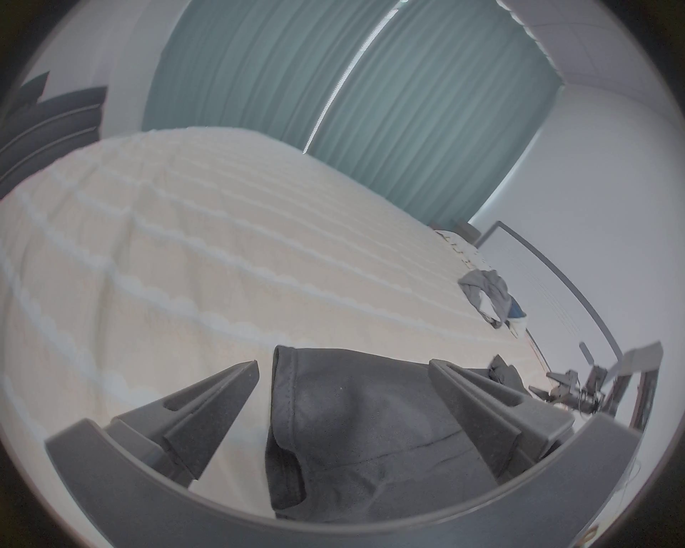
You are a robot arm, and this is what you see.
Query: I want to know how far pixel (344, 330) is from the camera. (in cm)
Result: 20.3 centimetres
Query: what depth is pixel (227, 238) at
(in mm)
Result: 202 millimetres
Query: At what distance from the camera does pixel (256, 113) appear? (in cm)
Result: 106.5 centimetres
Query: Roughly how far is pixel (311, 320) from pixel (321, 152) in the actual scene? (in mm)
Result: 1511 millimetres
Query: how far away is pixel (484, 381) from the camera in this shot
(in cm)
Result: 5.7 centimetres
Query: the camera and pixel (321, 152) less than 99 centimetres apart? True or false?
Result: false
